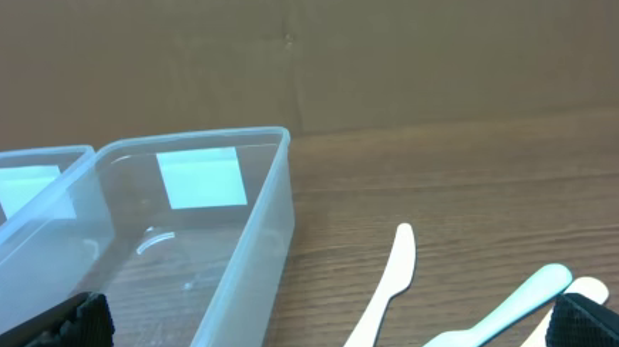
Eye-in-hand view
- Depth check: which is nearer the camera, pixel (276, 287) or pixel (39, 151)? Format: JSON
- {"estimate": "pixel (276, 287)"}
- Which is further off, pixel (484, 332) or pixel (124, 31)? Format: JSON
- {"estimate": "pixel (124, 31)"}
- Measure pixel (276, 287) to pixel (39, 151), straight line. Answer in cm. Round it. Format: JSON
- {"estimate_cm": 29}
- Would you say pixel (574, 90) sits under 30 cm away from the camera? Format: JSON
- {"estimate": false}
- Check which of pixel (278, 270) and pixel (399, 172) is farther from the camera. Format: JSON
- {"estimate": "pixel (399, 172)"}
- what's the real distance pixel (574, 90) to pixel (278, 270)
Answer in cm. Round it. Format: JSON
- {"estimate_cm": 45}
